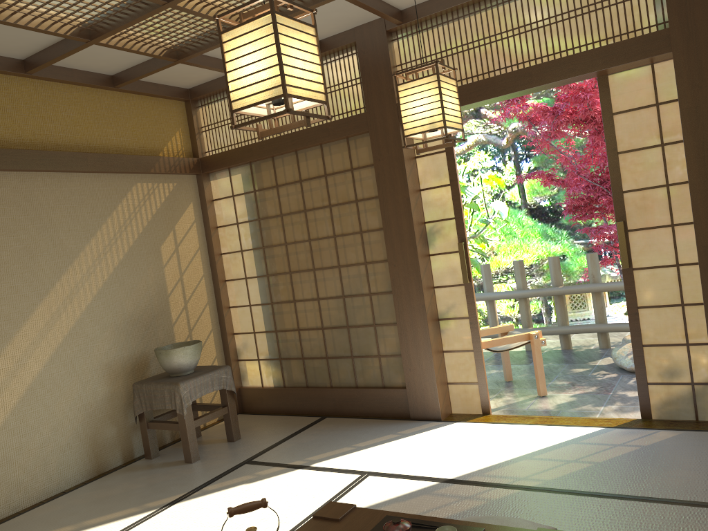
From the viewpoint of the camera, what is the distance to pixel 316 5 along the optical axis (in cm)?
382

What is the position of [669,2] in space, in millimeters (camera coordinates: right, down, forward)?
(1801, -1501, 3498)

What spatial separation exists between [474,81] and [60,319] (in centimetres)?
337

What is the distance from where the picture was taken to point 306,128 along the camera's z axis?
4.92 meters

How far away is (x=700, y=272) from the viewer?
11.7ft

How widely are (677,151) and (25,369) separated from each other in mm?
4427

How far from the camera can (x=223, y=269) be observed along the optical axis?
5.67 metres

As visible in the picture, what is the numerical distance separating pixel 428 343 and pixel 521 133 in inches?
258

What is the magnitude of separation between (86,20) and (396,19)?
2.02m

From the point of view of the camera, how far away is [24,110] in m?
4.30

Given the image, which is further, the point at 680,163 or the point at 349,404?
the point at 349,404

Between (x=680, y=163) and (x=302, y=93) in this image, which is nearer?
(x=302, y=93)

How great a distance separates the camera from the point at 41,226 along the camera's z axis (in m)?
4.31

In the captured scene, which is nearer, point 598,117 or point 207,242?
point 207,242

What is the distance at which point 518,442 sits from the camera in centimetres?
387

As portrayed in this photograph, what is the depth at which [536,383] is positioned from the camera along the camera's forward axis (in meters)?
5.58

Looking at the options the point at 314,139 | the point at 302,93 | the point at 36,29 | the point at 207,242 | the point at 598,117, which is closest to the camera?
the point at 302,93

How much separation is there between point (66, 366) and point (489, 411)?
3085mm

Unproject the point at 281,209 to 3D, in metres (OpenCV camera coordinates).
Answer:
(-0.62, -0.48, 5.25)

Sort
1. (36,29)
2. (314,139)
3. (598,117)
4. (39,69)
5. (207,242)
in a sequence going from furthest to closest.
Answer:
(598,117)
(207,242)
(314,139)
(39,69)
(36,29)

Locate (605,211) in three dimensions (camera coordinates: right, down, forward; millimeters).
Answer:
(2770, -591, 6758)

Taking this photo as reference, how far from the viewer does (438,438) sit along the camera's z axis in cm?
418

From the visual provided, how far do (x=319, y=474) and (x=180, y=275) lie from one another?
2.32 meters
